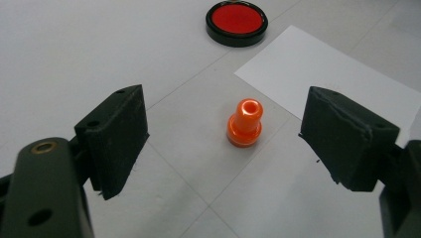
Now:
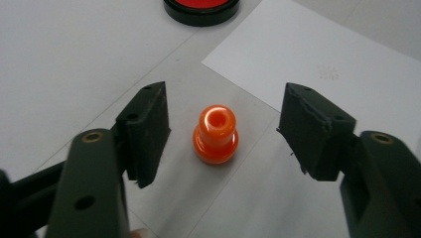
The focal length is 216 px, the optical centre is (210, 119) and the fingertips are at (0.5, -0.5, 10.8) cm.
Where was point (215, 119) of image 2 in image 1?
[249, 107]
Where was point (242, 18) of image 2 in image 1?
[267, 43]
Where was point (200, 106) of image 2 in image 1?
[232, 104]
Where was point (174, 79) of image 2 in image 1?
[212, 84]
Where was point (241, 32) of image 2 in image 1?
[266, 53]
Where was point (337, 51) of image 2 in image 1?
[342, 74]
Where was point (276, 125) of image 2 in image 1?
[297, 129]
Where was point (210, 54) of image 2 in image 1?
[241, 67]
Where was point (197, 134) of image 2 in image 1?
[231, 120]
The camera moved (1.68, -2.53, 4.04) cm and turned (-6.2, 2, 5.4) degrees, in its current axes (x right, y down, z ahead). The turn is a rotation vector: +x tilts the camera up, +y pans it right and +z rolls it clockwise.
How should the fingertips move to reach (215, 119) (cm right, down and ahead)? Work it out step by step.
In image 1: (249, 107)
Lens distortion: small
With the camera's turn undone = (249, 107) rotated by (6.2, -2, -5.4) degrees = (239, 80)
Shift in y = 80 - 119 = -39 px
Pixels from centre = 80 - 119 = -39 px
Depth = (focal length · move down - pixels from centre · move ahead) / shift = (216 · (-2.53) - (-39) · 4.04) / (-39) = (-546.48 - (-157.56)) / (-39) = -388.92 / (-39) = 10.0 cm
Right of the camera = (x - centre x) · depth / focal length = (215 - 210) · 10.0 / 216 = 0.2 cm
Down from the camera = (y - centre y) · depth / focal length = (119 - 119) · 10.0 / 216 = 0.0 cm
From the fingertips = (right, down, depth) - fingertips = (0.2, 0.0, 10.0) - (0.5, -0.5, 10.8) = (-0.3, 0.5, -0.8) cm
Is that point where the fingertips would close? yes
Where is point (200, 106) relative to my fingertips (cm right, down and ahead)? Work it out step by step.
In image 1: (232, 104)
Lens distortion: small
With the camera's turn undone = (232, 104) rotated by (6.2, -2, -5.4) degrees = (222, 79)
Shift in y = 79 - 106 = -27 px
Pixels from centre = 79 - 119 = -40 px
Depth = (focal length · move down - pixels from centre · move ahead) / shift = (216 · (-2.53) - (-40) · 4.04) / (-27) = (-546.48 - (-161.6)) / (-27) = -384.88 / (-27) = 14.3 cm
Right of the camera = (x - centre x) · depth / focal length = (200 - 210) · 14.3 / 216 = -0.7 cm
Down from the camera = (y - centre y) · depth / focal length = (106 - 119) · 14.3 / 216 = -0.9 cm
From the fingertips = (right, down, depth) - fingertips = (-0.7, -0.9, 14.3) - (0.5, -0.5, 10.8) = (-1.2, -0.4, 3.5) cm
Is that point where the fingertips would close? no
